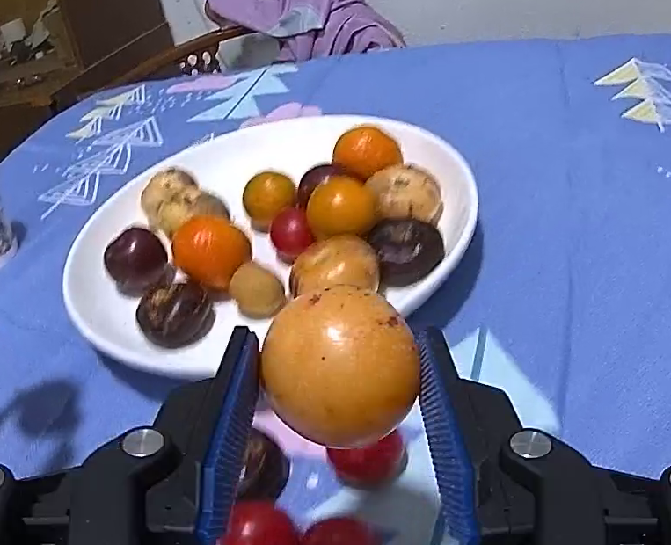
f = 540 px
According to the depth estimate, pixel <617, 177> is 0.342 m from the camera.
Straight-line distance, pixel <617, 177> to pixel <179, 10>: 1.435 m.
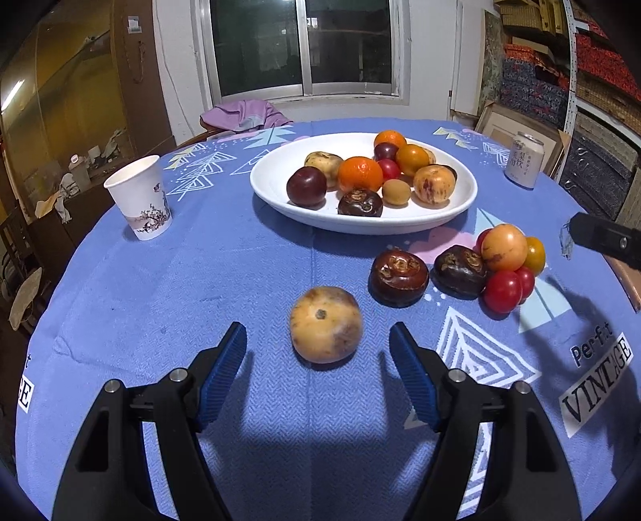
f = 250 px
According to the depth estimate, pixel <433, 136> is 0.454 m from the camera.
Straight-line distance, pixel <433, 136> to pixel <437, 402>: 0.559 m.
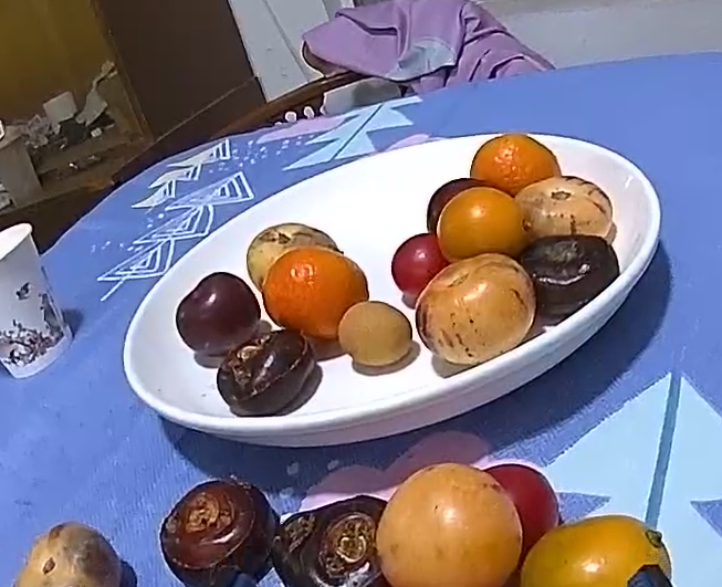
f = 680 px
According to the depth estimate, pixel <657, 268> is 0.293 m from the camera.
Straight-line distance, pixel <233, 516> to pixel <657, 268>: 0.213 m.
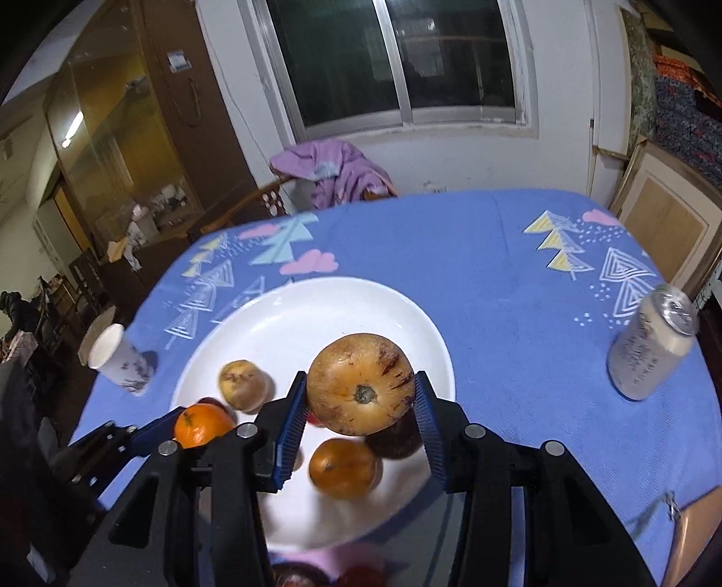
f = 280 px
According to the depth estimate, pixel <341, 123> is 1.134 m from the camera.
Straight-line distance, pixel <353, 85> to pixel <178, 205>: 1.056 m.
